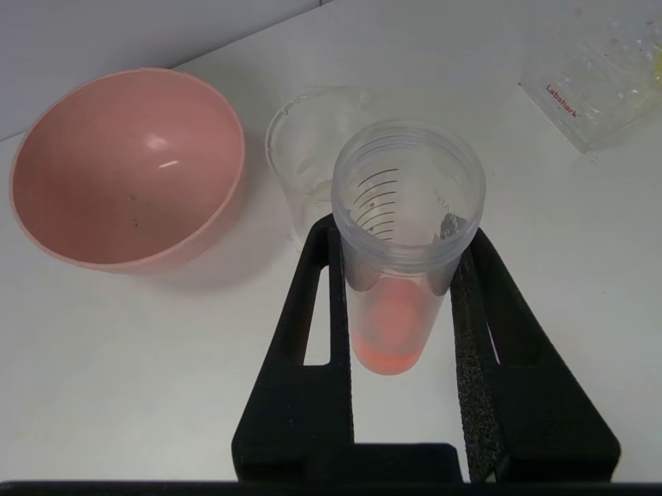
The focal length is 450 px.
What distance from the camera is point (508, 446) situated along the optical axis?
0.064 m

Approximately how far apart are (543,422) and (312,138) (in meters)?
0.243

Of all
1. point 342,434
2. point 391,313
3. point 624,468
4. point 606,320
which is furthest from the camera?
point 606,320

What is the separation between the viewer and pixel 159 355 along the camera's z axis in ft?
1.073

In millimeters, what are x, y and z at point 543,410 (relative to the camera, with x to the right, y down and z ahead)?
(34, 26, 68)

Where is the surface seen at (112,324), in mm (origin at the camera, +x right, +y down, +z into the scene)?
(-161, 57, 337)

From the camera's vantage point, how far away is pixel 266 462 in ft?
0.219

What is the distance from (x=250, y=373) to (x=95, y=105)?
22.3cm

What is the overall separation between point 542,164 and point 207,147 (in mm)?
273

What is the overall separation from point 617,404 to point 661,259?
11.9 cm

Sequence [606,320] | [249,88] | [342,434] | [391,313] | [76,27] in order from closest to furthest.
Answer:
[342,434]
[391,313]
[606,320]
[76,27]
[249,88]

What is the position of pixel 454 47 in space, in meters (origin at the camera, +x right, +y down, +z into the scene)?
(0.117, -0.189, 0.409)

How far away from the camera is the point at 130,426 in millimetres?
311

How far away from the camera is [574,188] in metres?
0.351

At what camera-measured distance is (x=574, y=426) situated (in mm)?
65

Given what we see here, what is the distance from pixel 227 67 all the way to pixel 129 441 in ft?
1.048

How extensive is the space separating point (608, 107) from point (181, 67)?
372 millimetres

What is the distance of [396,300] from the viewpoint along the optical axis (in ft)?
0.369

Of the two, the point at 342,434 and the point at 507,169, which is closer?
the point at 342,434

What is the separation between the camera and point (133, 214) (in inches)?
13.86

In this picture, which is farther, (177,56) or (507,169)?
(177,56)

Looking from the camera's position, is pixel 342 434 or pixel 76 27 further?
pixel 76 27

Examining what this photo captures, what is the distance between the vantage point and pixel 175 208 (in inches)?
14.03
